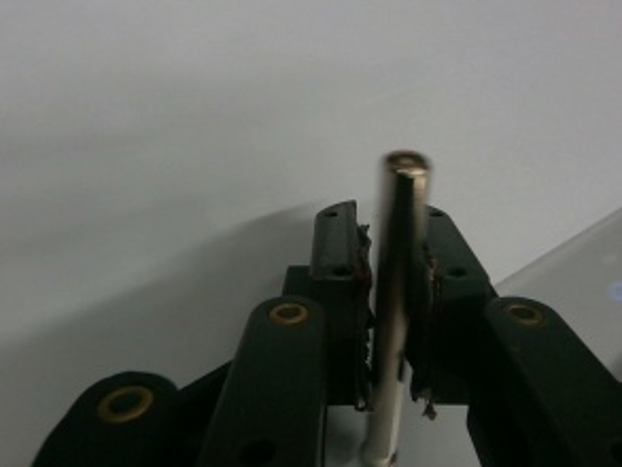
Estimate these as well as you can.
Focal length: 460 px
Identify the one closer to the camera: the spot at column 425, row 128 or the spot at column 143, row 47.
[A] the spot at column 143, row 47 [B] the spot at column 425, row 128
[A] the spot at column 143, row 47
Of the spot at column 105, row 226 and the spot at column 559, row 279, which has the smaller depth?
[A] the spot at column 105, row 226 [B] the spot at column 559, row 279
[A] the spot at column 105, row 226
Find the depth of the spot at column 35, row 24.
[A] 6.6 centimeters [B] 11.5 centimeters [C] 19.9 centimeters
[B] 11.5 centimeters
Is the spot at column 217, row 183 nearer the camera than the spot at column 419, row 20, or is it the reverse?
[A] the spot at column 217, row 183 [B] the spot at column 419, row 20
[A] the spot at column 217, row 183
